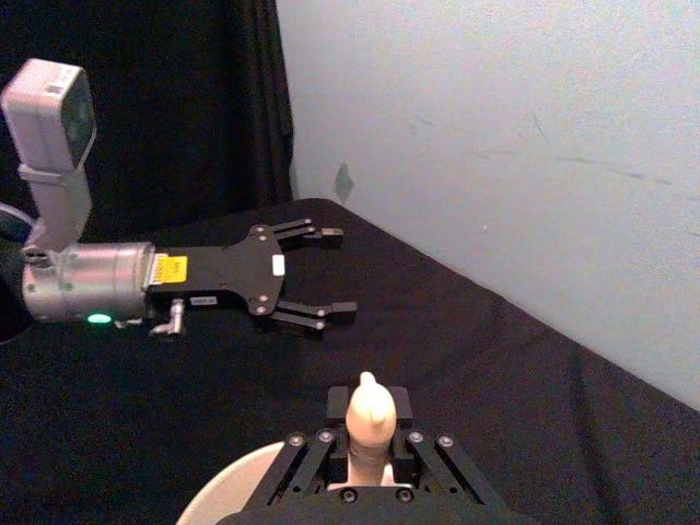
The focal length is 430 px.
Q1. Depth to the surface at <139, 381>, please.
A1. 40.4 cm

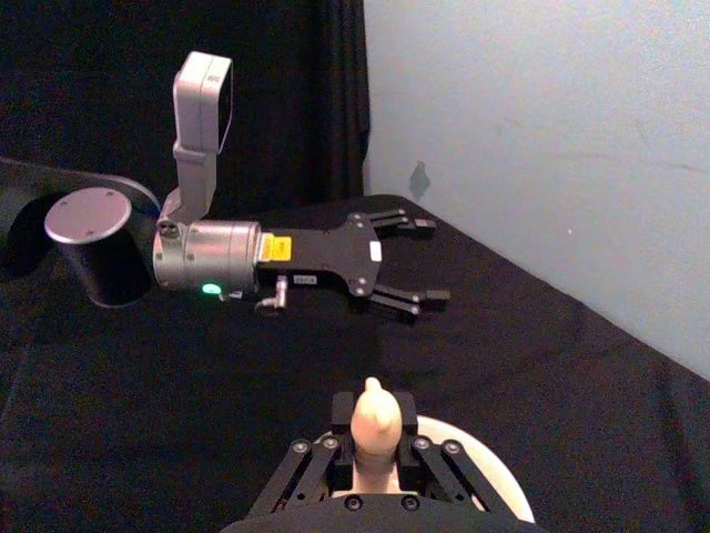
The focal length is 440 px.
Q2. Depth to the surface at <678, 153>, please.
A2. 38.7 cm

